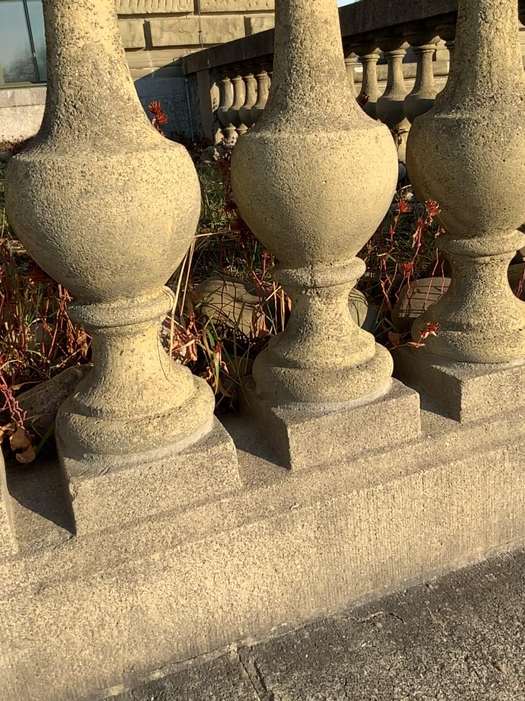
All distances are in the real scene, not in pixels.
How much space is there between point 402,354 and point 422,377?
47 mm

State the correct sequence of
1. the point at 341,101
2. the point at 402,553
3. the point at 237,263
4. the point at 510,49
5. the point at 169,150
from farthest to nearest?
the point at 237,263
the point at 402,553
the point at 510,49
the point at 341,101
the point at 169,150

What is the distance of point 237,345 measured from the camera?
1023 mm

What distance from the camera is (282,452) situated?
873 mm

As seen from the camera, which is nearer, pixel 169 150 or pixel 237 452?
pixel 169 150

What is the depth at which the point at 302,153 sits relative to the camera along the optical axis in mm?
751

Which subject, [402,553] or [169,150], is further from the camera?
[402,553]

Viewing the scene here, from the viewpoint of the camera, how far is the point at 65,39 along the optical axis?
26.3 inches

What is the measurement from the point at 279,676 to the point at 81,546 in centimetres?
28

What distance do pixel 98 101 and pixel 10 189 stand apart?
0.41ft

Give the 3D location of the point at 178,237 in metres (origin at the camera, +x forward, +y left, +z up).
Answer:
(0.75, 0.09, 0.12)

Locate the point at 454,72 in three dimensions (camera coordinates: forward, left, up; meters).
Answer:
(0.90, -0.26, 0.37)

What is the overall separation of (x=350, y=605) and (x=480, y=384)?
1.12 ft

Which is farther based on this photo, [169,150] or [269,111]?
[269,111]

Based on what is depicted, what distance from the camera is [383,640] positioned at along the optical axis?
853 mm

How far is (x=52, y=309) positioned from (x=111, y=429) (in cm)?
21

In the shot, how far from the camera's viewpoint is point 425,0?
9.68 ft

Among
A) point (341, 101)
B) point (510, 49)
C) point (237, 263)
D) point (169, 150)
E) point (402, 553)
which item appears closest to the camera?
point (169, 150)

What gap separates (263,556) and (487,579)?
32 cm

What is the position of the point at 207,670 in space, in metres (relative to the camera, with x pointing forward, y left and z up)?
(0.82, 0.06, -0.37)

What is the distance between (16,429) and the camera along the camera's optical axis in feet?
2.78

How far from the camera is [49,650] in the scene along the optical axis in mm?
770

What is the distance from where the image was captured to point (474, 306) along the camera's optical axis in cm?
96
